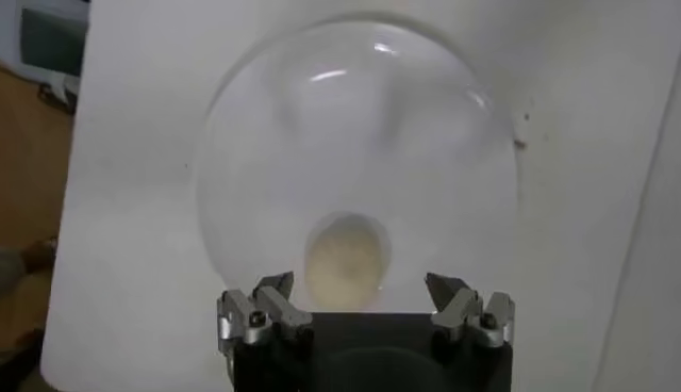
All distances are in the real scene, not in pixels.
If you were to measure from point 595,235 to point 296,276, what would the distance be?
32.2 cm

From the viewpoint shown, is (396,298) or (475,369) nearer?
(475,369)

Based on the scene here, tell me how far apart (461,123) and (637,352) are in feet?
0.994

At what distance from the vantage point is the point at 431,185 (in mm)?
354

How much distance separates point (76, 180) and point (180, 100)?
0.129m

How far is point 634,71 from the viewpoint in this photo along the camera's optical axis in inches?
14.05

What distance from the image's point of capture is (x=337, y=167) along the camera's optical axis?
0.348 metres

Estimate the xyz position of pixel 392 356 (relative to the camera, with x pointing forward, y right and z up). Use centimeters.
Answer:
(13.6, 1.9, -6.2)

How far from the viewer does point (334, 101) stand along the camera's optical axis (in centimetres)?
33.8

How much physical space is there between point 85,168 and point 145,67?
11.4 cm

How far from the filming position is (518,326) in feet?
1.240

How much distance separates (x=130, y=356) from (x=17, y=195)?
90.9 centimetres

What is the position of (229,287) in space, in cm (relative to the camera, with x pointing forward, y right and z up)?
(35.2, -11.7, -9.1)

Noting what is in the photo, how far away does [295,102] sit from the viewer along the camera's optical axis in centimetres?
33.5

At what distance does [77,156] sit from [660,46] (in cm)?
59.5

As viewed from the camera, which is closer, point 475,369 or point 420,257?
point 475,369

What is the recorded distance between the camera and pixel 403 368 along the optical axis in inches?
5.08

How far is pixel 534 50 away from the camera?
0.349 m

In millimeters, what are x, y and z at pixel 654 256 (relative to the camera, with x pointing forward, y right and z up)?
(359, 323, -61)

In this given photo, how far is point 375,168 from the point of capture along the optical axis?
1.148 ft
